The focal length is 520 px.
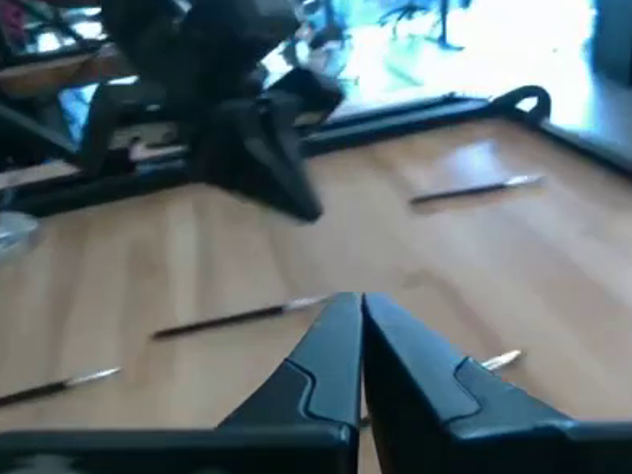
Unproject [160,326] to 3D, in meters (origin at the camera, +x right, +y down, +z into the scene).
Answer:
(-0.124, 0.071, 0.420)

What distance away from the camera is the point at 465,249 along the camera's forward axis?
45.7 cm

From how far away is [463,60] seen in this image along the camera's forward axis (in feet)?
12.777

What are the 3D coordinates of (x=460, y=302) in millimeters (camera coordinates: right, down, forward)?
(110, 49, 400)

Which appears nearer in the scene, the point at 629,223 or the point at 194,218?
the point at 629,223

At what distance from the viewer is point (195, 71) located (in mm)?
305

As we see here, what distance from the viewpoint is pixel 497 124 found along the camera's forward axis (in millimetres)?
690

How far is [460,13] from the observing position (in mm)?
4484

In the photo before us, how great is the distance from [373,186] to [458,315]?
23.0 cm

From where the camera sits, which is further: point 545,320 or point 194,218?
point 194,218

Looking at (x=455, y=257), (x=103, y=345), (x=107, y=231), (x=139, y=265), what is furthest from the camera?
(x=107, y=231)

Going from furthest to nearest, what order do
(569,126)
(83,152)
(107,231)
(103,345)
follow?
1. (569,126)
2. (107,231)
3. (103,345)
4. (83,152)

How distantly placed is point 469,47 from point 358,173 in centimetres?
402.9

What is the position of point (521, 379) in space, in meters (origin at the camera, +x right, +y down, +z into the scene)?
(0.129, 0.090, 0.330)

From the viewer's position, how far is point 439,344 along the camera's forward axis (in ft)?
0.262

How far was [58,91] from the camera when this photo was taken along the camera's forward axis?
1504mm

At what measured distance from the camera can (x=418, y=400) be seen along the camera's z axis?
0.226ft

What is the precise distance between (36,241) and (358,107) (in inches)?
17.87

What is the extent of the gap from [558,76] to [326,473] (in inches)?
151.47

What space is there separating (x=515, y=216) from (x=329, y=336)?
44.9 centimetres

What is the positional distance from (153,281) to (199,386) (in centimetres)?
14.7

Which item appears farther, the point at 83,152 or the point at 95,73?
the point at 95,73

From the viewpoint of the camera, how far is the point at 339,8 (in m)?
4.246
